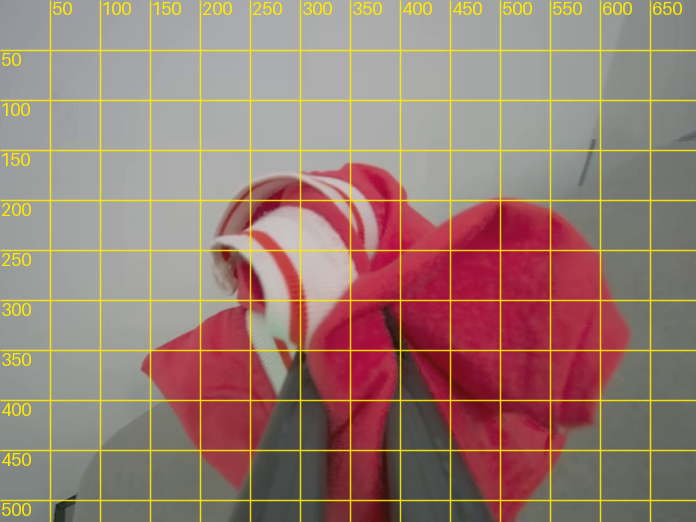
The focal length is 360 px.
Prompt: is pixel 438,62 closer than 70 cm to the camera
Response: Yep.

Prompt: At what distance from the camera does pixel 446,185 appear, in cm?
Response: ~55.4 cm.

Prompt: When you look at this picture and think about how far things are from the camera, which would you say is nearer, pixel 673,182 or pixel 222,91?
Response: Pixel 222,91.

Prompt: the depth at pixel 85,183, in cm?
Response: ~37.1 cm.

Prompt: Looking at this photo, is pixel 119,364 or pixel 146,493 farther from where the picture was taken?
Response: Pixel 119,364.

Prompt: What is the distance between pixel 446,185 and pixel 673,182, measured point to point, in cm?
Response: ~35.0 cm.

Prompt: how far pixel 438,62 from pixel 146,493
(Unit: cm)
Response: ~61.6 cm.

